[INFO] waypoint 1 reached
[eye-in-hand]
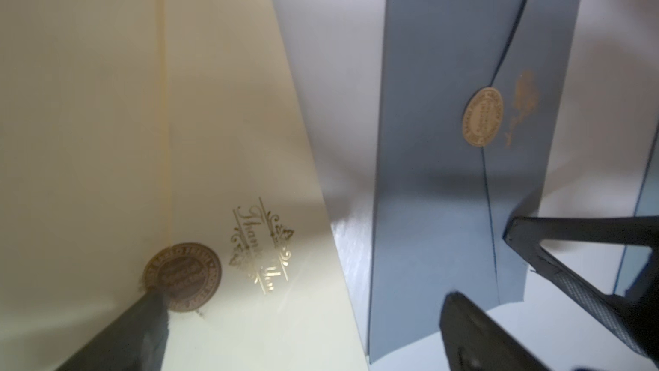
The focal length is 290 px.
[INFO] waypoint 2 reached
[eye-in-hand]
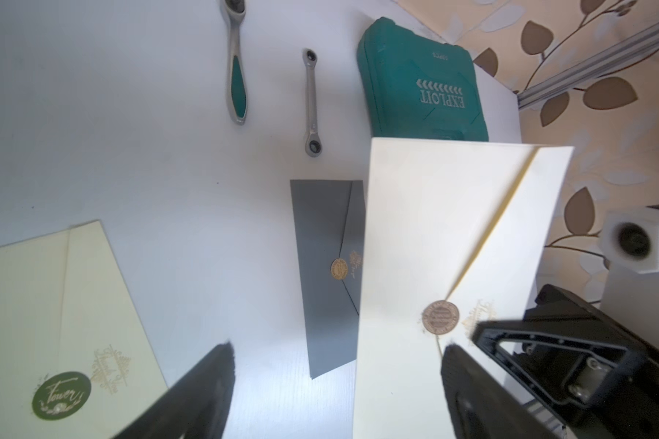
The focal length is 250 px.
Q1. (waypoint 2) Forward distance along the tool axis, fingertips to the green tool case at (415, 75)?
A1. 35.5 cm

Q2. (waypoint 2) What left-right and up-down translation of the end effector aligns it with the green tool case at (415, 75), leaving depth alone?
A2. 11.4 cm to the right / 10.1 cm up

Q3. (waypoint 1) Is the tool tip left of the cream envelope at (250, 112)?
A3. No

